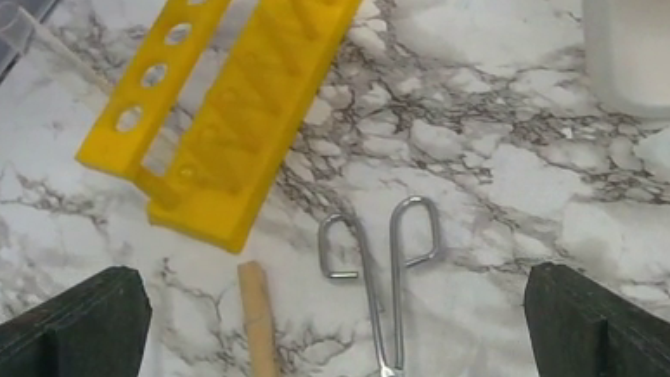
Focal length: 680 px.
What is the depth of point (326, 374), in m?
0.400
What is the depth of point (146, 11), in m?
0.572
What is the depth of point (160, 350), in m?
0.435
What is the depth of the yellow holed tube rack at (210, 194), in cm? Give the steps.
True span ≈ 11.4 cm
Edges: (159, 17), (308, 105)
Apparent span = √((308 - 159)² + (105 - 17)²) = 173 px
Depth = focal length · true span / apparent span = 680 · 11.4 / 173 = 44.8 cm
